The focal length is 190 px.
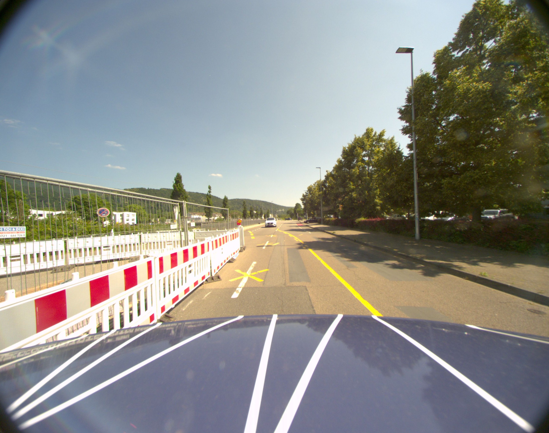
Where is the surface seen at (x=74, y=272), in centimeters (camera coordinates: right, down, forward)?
(-717, 192, 688)

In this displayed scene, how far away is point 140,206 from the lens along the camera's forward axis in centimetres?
319

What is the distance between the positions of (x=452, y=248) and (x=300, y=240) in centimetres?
808

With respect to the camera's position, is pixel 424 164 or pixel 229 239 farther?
pixel 424 164

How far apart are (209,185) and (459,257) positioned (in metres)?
24.9

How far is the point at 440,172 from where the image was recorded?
9.37 meters

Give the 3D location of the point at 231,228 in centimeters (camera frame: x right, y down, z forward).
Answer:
(-644, 151, 2840)

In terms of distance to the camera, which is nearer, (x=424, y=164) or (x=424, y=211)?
(x=424, y=164)

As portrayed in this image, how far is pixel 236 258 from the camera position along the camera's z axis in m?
7.95

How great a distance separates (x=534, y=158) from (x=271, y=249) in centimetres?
1008

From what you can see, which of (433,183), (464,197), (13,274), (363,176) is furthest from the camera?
(363,176)

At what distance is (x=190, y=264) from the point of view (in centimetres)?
407

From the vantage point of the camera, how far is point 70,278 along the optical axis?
20.1 ft

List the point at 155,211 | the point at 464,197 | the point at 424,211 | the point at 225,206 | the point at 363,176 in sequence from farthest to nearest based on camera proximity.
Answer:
the point at 225,206
the point at 363,176
the point at 424,211
the point at 464,197
the point at 155,211

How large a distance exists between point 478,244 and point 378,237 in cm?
517

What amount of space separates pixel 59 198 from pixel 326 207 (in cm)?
3403

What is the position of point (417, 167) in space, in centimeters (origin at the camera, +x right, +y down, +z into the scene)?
(745, -267, 1013)

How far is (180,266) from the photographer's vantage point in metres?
3.48

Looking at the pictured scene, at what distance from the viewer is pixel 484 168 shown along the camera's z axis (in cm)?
795

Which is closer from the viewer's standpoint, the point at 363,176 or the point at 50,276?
the point at 50,276

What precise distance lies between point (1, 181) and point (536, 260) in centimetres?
10779

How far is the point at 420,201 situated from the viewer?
36.7 ft

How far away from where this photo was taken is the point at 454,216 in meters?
12.4
